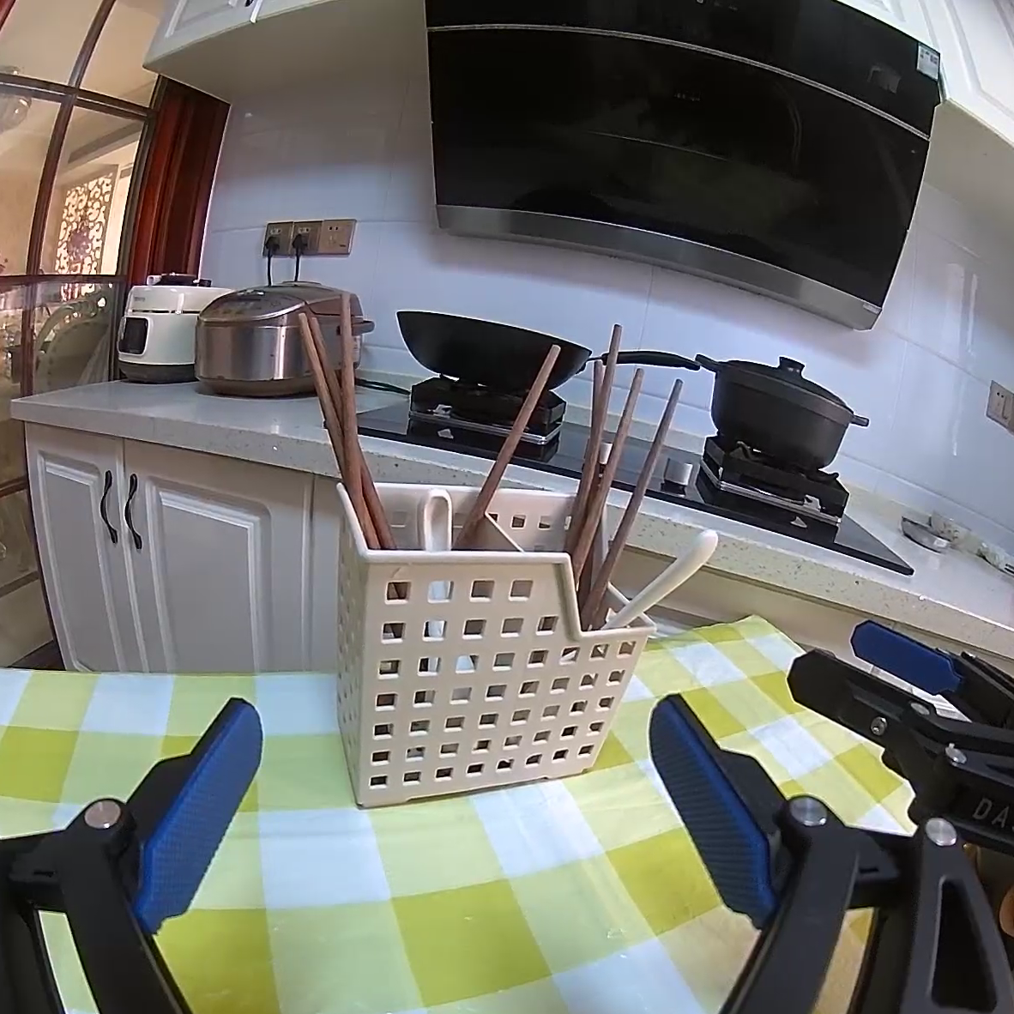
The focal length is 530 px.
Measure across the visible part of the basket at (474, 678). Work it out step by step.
True size ≈ 15.5 cm
Edges: (494, 785), (497, 493)
Size in the image = √((497 − 494)² + (785 − 493)²) = 292 px
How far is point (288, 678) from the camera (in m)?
0.34
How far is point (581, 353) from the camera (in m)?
0.70
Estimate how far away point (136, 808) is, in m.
0.07
